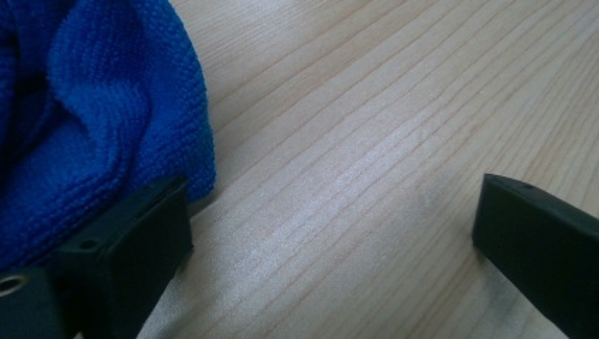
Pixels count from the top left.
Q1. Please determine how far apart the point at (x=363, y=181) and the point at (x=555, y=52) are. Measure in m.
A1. Approximately 0.106 metres.

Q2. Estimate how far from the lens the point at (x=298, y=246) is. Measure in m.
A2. Approximately 0.097 metres.

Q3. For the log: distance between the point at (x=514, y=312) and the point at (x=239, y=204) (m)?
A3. Approximately 0.089 metres.

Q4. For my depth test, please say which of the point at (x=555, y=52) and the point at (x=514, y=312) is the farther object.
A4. The point at (x=555, y=52).

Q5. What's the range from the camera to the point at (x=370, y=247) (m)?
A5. Approximately 0.097 metres.

